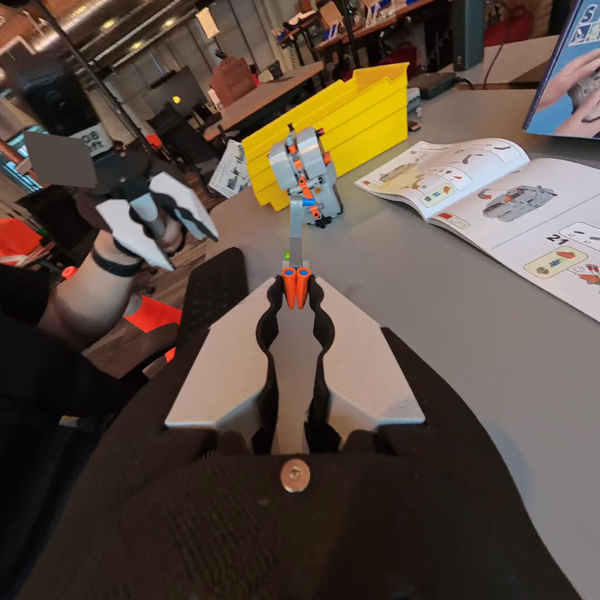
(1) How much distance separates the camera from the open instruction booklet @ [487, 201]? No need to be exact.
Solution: approx. 248 mm
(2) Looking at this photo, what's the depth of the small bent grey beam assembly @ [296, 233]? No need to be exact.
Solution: approx. 162 mm
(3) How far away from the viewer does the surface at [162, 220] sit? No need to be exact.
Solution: approx. 293 mm
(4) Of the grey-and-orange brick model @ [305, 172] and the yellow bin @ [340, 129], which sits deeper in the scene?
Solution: the yellow bin
